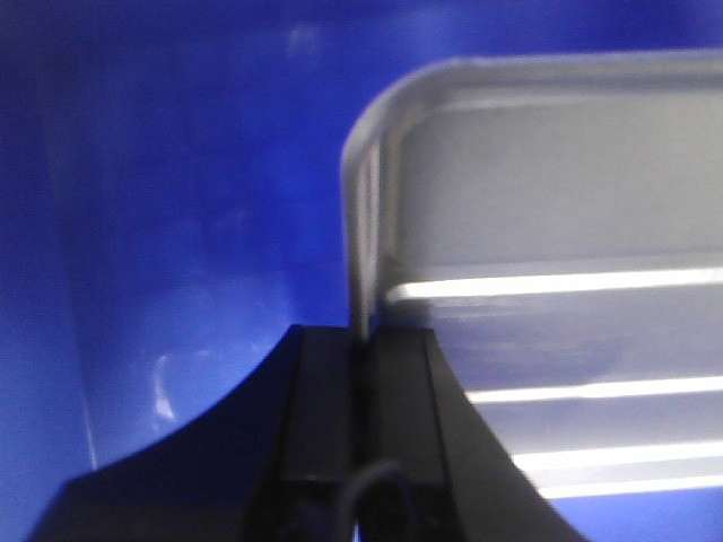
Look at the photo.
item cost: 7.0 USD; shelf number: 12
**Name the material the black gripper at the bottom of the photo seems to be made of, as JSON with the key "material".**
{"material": "rubber or plastic"}

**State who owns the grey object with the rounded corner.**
Can't tell from the photo.

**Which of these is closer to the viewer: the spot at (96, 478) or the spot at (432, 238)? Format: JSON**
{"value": "spot at (96, 478)"}

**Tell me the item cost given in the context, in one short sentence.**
The item cost is 7.0 USD.

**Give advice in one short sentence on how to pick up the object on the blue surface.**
Grip it firmly by its raised rim and keep it level while lifting.

